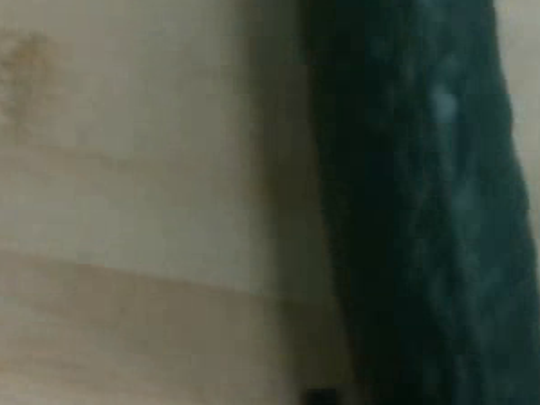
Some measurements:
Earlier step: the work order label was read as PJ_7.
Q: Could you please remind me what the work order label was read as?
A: It was PJ_7.
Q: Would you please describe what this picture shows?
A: The picture is a blurry close-up of a long dark-green item that looks like a cucumber, resting on a pale wooden surface and casting a shadow to its left.
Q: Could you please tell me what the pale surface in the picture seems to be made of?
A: The pale surface seems to be made of wood.
Q: Estimate the distance from the camera to point (67,179).
A: 22.2 cm
